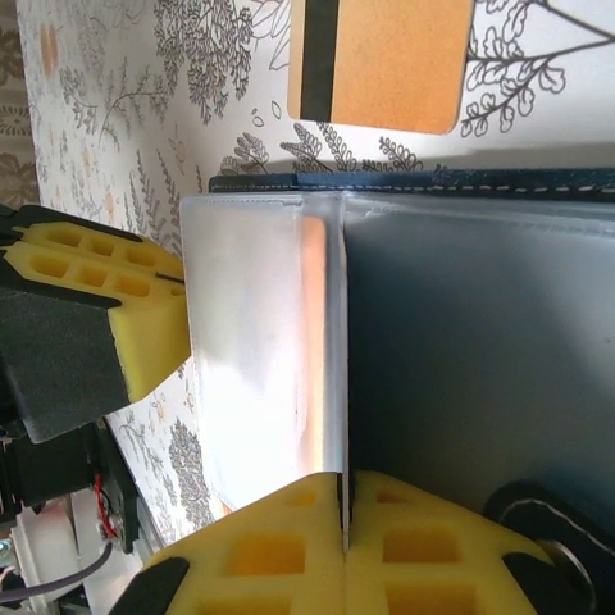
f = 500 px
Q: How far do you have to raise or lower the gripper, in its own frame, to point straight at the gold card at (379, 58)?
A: up by 0.07 m
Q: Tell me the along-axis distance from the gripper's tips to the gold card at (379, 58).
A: about 0.04 m
